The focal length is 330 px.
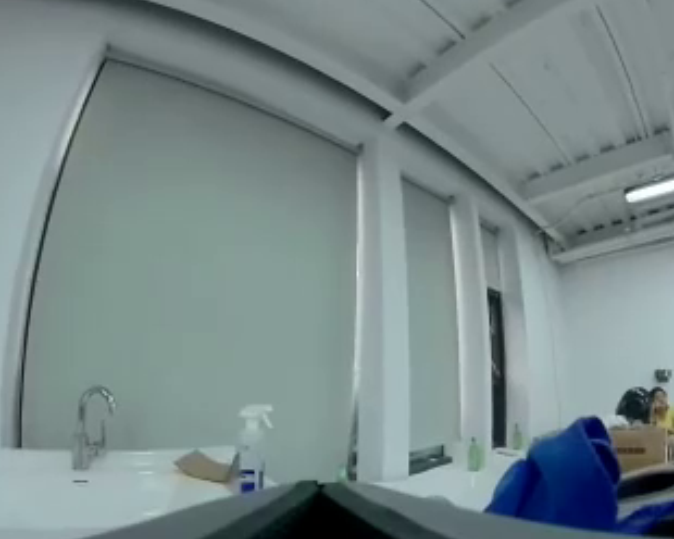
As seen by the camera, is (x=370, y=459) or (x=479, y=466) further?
(x=479, y=466)

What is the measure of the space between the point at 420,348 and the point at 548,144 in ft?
6.301

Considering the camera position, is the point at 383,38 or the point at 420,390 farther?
the point at 420,390

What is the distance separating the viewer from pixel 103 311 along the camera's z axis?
1.033 meters

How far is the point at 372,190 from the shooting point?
1977 mm

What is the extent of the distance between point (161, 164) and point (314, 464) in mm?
1568

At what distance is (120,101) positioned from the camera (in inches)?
49.67

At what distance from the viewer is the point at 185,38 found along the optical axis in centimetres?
137.1

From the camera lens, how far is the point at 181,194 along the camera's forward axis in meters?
1.343

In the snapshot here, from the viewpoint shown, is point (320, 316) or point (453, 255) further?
point (453, 255)

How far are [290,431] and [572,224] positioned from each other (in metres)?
3.696

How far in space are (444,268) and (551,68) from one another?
152.6 centimetres

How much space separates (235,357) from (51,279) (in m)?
0.786

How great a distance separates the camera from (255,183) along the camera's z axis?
62.99 inches

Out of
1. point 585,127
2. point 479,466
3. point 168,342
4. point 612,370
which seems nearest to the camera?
point 168,342

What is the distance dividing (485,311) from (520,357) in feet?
2.492

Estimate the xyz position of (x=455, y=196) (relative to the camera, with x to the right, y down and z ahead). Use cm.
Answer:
(98.7, -62.4, 270.8)

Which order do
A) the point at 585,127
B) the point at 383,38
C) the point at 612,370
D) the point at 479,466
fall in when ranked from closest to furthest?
the point at 383,38
the point at 479,466
the point at 585,127
the point at 612,370

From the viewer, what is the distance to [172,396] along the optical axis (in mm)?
1108

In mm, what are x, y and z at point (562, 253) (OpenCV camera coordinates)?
(2560, -256, 3415)

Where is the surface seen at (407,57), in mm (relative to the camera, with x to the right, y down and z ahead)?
(420, -1260, 1816)

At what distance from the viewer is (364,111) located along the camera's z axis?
78.43 inches

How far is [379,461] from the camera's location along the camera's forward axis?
4.858ft
